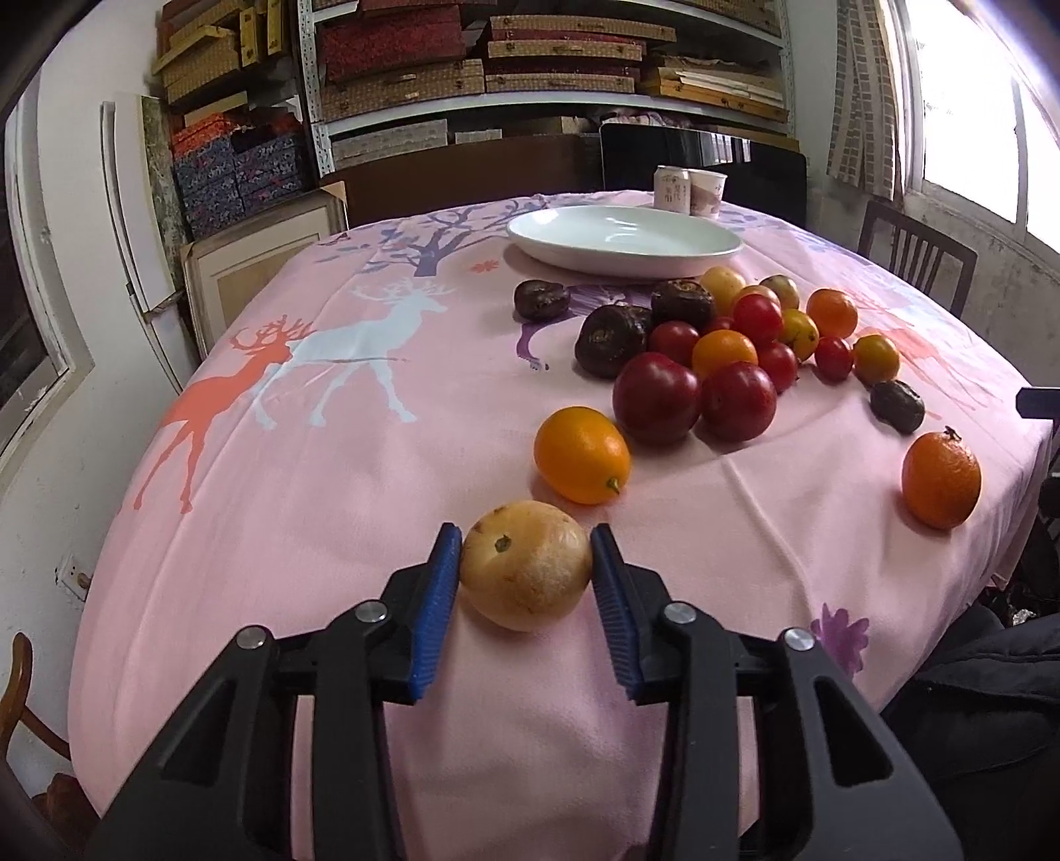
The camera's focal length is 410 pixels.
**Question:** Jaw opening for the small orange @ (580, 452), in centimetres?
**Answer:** 3.8cm, roughly.

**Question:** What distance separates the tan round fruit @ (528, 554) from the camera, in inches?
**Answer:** Somewhere near 4.2in.

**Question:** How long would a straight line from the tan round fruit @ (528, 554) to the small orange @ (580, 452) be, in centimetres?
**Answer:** Best guess: 4.9cm.

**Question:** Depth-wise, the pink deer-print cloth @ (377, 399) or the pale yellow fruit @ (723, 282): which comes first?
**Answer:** That would be the pink deer-print cloth.

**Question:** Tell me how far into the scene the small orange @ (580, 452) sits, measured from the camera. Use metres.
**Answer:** Depth: 0.144m.

